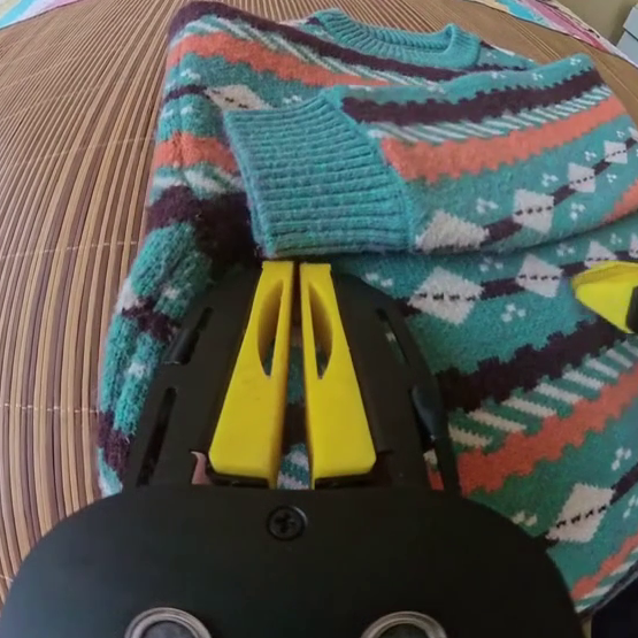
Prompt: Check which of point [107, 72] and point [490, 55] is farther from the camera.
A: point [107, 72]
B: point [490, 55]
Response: B: point [490, 55]

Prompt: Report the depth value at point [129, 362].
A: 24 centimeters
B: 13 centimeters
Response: B: 13 centimeters

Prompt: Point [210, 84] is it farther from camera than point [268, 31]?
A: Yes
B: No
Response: B: No

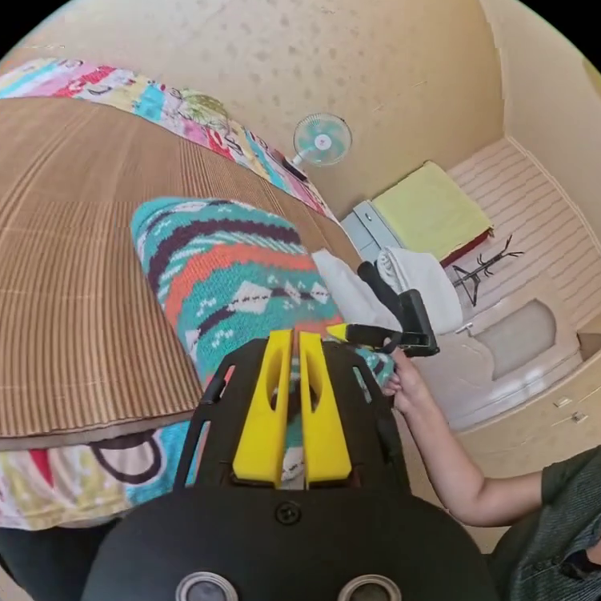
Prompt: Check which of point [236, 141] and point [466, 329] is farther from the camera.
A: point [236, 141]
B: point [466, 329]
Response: B: point [466, 329]

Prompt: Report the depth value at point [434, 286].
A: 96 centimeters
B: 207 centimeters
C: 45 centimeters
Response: A: 96 centimeters

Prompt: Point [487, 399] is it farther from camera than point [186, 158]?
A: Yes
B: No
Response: A: Yes

